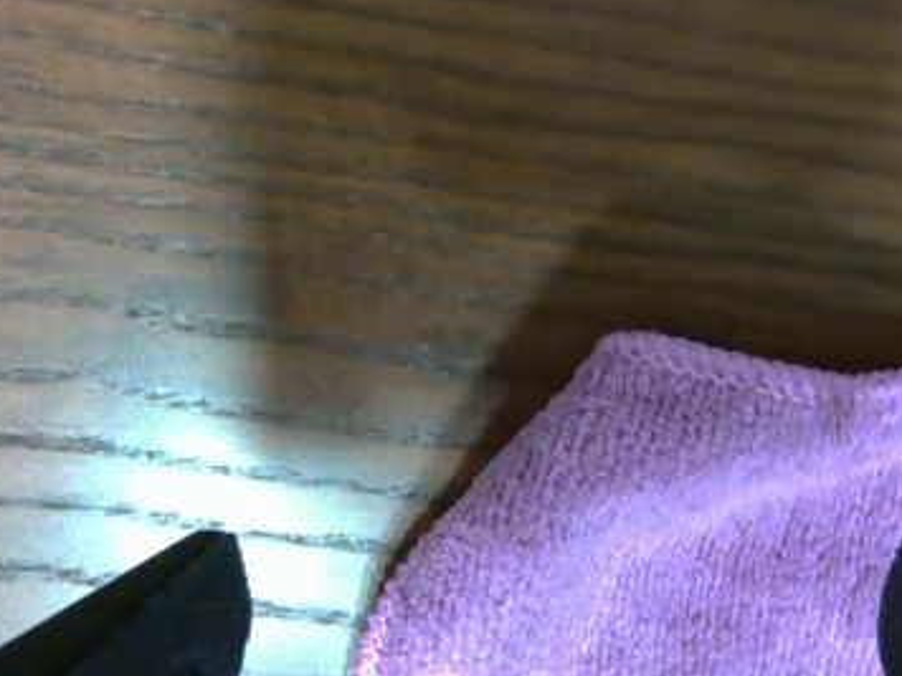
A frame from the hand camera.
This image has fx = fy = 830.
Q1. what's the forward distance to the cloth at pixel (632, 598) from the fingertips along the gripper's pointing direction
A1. 3.0 cm.

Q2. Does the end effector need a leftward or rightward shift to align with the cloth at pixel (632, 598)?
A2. Right.

